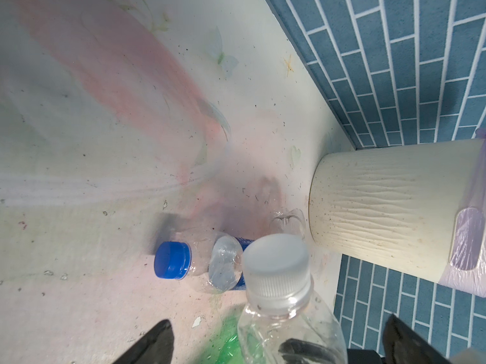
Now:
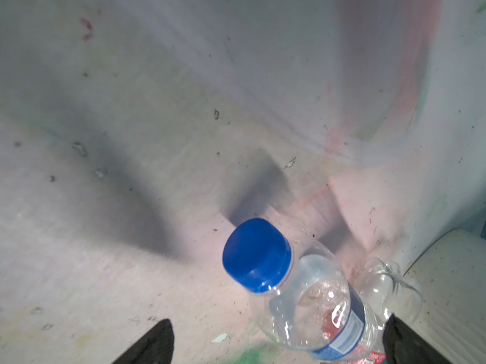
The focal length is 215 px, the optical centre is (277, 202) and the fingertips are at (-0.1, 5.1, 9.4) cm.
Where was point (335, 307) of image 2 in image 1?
[233, 255]
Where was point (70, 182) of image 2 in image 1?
[52, 290]
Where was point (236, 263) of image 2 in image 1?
[161, 270]
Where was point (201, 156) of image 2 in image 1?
[110, 236]
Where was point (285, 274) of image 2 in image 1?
[191, 258]
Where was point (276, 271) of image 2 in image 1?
[183, 260]
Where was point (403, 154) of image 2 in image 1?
[236, 150]
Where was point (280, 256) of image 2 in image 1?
[181, 252]
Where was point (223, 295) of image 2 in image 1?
[178, 295]
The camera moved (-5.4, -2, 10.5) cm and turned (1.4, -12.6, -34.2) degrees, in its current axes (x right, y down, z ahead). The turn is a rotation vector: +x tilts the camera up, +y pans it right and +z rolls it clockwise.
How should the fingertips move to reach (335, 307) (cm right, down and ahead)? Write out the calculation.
Match in image 1: (233, 255)
Lens distortion: small
Without the rotation = (233, 255) rotated by (-1.4, 12.6, 34.2) degrees = (255, 239)
Shift in x = 255 - 335 = -80 px
Pixels from centre = 255 - 277 = -22 px
Depth = (focal length * move right - pixels from centre * move ahead) / shift = (215 * (-5.4) - (-22) * 10.5) / (-80) = (-1161 - (-231)) / (-80) = -930 / (-80) = 11.6 cm
Right of the camera ~ 3.1 cm
Down from the camera ~ 5.3 cm
From the fingertips = (right, down, depth) - fingertips = (3.1, 5.3, 11.6) - (-0.1, 5.1, 9.4) = (3.2, 0.2, 2.2) cm
Between the fingers? no
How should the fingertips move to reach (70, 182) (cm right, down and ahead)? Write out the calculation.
Match in image 1: (52, 290)
Lens distortion: small, but non-square pixels can throw off triangulation
Depth by eye ~ 7.6 cm
Right of the camera = (x - centre x) * depth / focal length = (70 - 277) * 7.6 / 215 = -7.3 cm
Down from the camera = (y - centre y) * depth / focal length = (182 - 202) * 7.6 / 215 = -0.7 cm
From the fingertips = (right, down, depth) - fingertips = (-7.3, -0.7, 7.6) - (-0.1, 5.1, 9.4) = (-7.2, -5.8, -1.8) cm
Between the fingers? no
